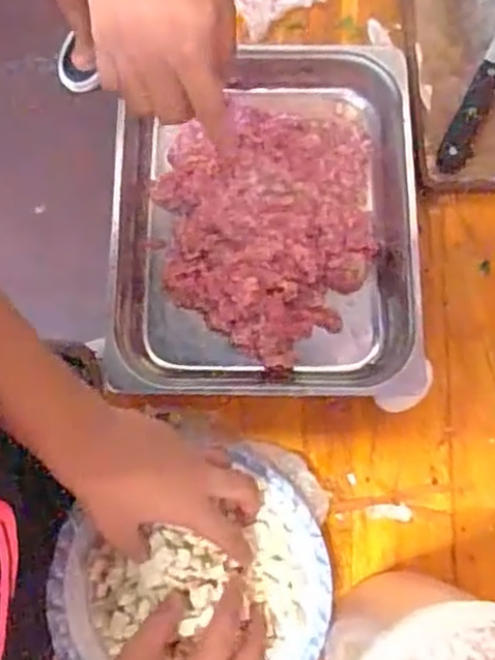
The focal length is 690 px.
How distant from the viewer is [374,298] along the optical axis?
619mm

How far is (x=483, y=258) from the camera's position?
2.068 feet

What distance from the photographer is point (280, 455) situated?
0.59 meters

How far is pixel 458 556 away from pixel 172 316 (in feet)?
1.03

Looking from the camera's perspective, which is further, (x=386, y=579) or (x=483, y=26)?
(x=483, y=26)

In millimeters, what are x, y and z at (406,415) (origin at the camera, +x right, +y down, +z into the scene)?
(138, 73, 605)

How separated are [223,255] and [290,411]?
149 millimetres

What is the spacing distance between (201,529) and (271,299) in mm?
199

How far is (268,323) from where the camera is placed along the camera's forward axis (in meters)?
0.59

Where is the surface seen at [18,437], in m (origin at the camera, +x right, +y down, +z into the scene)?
(-0.150, 0.070, 0.455)

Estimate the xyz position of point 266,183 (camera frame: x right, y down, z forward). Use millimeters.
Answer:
(17, -132, 617)

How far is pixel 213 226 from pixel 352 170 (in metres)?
0.14

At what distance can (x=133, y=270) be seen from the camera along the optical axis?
621mm

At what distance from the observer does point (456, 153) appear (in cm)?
63.2

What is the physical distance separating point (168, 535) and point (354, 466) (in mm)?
166

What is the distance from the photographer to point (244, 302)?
589mm

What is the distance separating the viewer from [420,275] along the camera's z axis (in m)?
0.62

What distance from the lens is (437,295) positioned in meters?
0.62

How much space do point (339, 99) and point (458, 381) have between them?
28.3cm

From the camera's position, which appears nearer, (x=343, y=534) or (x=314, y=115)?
(x=343, y=534)
